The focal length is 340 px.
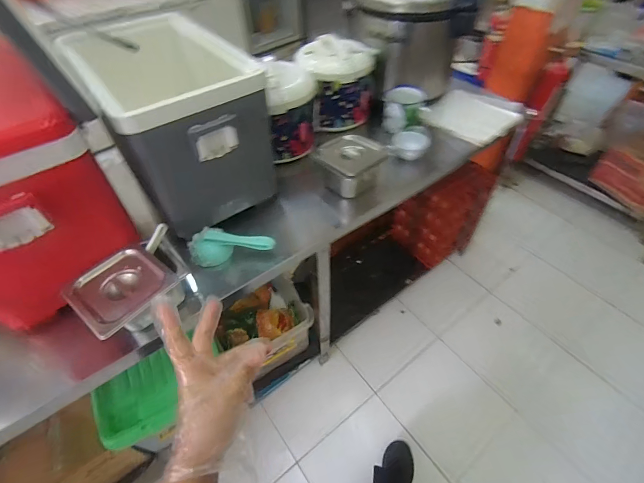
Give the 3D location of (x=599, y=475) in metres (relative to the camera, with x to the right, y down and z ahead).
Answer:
(1.001, 0.843, 1.211)

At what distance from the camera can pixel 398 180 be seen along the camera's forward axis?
3.365 ft

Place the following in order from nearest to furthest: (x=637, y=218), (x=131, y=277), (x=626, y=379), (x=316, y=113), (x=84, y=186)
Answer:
(x=84, y=186) < (x=131, y=277) < (x=316, y=113) < (x=626, y=379) < (x=637, y=218)

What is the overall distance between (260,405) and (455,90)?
1.382m

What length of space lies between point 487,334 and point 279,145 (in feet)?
4.052

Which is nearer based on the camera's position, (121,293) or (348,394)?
(121,293)

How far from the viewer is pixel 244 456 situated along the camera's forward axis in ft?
3.977

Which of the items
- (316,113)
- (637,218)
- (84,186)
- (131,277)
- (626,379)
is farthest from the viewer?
(637,218)

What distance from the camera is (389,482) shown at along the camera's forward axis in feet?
3.475

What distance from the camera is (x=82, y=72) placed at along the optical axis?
68.3 cm

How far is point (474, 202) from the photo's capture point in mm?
1384

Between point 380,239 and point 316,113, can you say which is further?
point 380,239

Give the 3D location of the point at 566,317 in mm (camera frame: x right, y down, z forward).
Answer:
(1166, 360, 1598)

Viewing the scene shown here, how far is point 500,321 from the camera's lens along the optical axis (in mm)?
1525

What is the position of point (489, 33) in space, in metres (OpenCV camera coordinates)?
(0.842, -1.049, 1.692)

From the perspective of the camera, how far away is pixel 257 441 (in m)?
1.254

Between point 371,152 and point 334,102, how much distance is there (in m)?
0.265

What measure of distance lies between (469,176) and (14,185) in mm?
1308

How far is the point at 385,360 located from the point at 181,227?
119.8 cm

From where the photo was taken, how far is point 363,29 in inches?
43.18

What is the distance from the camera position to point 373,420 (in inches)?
54.05

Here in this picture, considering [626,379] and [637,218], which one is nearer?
[626,379]

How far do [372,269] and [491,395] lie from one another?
0.723 meters
